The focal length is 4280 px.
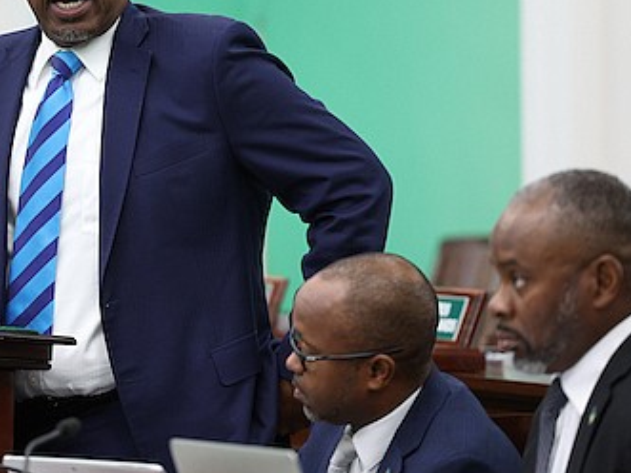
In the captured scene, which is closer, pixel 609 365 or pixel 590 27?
pixel 609 365

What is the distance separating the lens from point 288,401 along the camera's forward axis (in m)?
6.80

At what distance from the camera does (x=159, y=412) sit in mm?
6508

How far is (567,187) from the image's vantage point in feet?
17.2

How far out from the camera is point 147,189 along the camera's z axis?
6603mm

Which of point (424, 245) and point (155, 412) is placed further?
point (424, 245)

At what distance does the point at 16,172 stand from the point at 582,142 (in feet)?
18.6

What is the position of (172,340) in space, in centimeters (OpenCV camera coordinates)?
(-22, 16, 654)

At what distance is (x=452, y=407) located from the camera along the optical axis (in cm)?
612

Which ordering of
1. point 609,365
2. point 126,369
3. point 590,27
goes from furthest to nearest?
point 590,27
point 126,369
point 609,365

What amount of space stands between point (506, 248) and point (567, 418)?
25 cm

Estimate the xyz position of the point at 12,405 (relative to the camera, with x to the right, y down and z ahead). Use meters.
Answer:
(-0.44, 0.25, 6.28)

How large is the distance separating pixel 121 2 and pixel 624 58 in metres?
5.68

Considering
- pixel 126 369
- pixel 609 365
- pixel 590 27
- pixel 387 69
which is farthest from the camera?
pixel 387 69

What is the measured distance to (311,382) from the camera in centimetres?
600

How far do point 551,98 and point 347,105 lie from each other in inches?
91.9

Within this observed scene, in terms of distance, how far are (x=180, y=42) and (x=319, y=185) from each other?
34 cm

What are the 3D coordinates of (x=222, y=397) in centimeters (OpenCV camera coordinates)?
(-14, 25, 660)

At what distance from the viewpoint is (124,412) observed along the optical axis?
21.3 feet

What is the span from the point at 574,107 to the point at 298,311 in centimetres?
632

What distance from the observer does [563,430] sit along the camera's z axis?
5.35m

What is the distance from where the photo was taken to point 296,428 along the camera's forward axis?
6.97 meters

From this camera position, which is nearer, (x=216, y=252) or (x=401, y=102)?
(x=216, y=252)
